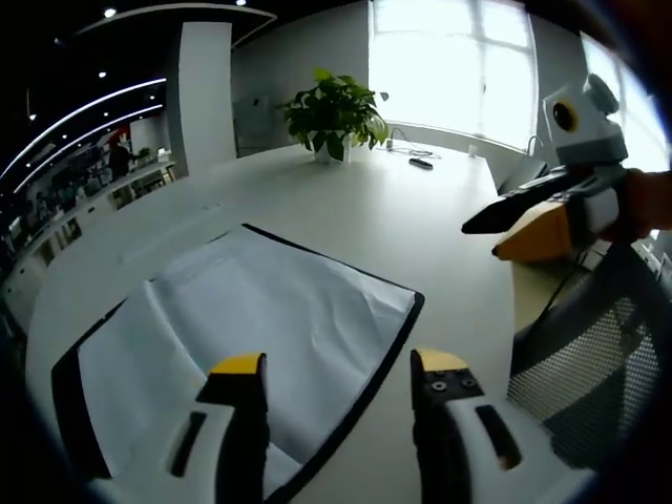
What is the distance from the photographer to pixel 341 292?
8.64 inches

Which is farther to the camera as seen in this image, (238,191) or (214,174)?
(214,174)

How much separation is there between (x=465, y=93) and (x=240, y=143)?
3.276 metres

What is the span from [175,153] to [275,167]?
2.408 m

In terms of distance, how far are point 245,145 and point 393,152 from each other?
297.8 centimetres

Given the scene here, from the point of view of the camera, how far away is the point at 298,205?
436mm

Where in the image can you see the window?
(461, 63)

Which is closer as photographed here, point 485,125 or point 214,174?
point 214,174

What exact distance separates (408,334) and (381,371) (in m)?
0.047

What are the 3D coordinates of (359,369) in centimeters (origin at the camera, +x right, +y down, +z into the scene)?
(1.6, 8.9, 15.2)

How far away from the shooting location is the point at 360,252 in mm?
297

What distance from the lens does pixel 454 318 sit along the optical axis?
19.9cm

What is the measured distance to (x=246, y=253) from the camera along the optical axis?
284 mm

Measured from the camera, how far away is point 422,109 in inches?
68.81

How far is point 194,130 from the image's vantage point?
188.5 centimetres

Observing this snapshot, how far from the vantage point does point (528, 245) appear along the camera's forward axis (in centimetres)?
8.4

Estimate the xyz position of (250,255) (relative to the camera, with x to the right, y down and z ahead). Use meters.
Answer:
(-0.118, 0.005, 0.280)

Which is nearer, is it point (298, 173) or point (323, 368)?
point (323, 368)
